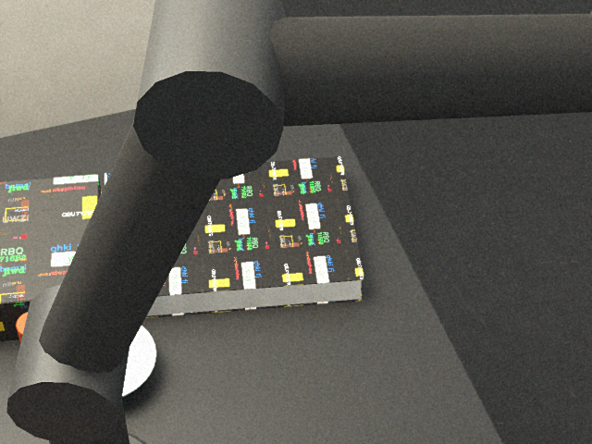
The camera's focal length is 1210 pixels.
distance from the spot at pixel [189, 119] to the book at pixel [268, 243]: 49.5 centimetres.
depth to the book at pixel [268, 243]: 105.8 centimetres.
the spot at pixel [327, 177]/the spot at pixel [71, 275] closer to camera: The spot at pixel [71, 275].
depth at the spot at pixel [14, 275]: 100.4 centimetres.
measured distance the spot at pixel [154, 91] to the spot at pixel [336, 202]: 54.8 centimetres.
